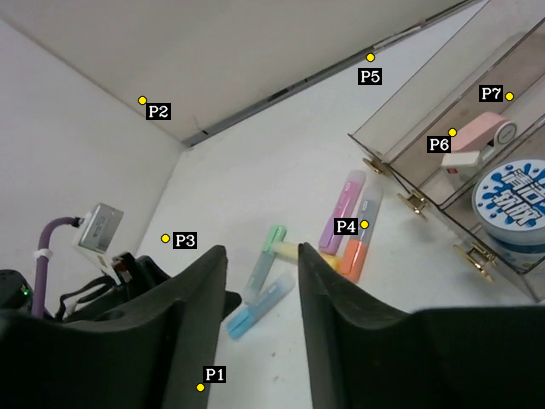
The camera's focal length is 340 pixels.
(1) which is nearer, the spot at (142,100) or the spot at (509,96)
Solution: spot at (509,96)
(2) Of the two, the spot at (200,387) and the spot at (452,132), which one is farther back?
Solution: spot at (452,132)
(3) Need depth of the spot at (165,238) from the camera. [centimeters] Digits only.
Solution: 76
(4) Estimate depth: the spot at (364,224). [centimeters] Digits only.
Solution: 39
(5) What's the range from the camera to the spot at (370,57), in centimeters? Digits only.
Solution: 59
